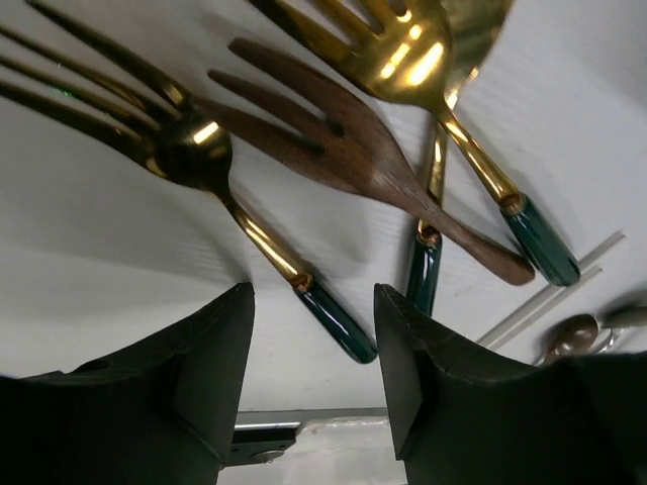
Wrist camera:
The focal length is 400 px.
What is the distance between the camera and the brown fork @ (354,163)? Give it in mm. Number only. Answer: 104
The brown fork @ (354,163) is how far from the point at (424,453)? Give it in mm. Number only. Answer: 69
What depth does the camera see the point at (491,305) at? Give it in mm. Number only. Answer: 206
